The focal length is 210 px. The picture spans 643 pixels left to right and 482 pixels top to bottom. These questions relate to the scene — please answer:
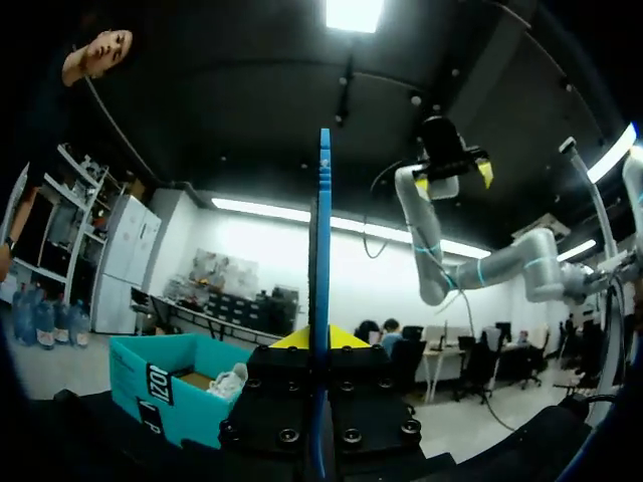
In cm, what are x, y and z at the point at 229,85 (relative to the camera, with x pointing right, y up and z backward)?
(-108.1, 187.7, -177.5)

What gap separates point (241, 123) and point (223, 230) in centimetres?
190.1

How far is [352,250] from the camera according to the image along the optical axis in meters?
3.453

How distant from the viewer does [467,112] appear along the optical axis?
4.441 ft

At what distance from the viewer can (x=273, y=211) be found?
3.144 m

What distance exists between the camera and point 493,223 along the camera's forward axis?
3374 mm

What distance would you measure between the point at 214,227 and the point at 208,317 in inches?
69.11

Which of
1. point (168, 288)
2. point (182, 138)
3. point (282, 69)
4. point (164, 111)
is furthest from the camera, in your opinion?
point (168, 288)

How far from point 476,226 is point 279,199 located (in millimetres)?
3740

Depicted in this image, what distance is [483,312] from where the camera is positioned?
308.0 cm

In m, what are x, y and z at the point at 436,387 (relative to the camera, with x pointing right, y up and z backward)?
(1.891, -2.328, -2.558)

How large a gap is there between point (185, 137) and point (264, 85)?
175.3cm

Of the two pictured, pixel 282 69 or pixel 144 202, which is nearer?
pixel 282 69

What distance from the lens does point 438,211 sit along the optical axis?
3358 millimetres

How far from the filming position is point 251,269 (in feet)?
10.637

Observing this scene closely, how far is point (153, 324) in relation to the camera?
2.334m

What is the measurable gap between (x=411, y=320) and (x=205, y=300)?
3279 mm

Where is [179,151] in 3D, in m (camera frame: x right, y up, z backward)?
(-2.501, 1.671, -2.827)

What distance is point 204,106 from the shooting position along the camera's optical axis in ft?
6.727

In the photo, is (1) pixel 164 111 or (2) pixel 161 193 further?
(2) pixel 161 193

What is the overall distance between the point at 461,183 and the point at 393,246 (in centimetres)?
162.0

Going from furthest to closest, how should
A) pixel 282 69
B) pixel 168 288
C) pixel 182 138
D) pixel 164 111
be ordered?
pixel 168 288 > pixel 182 138 > pixel 164 111 > pixel 282 69
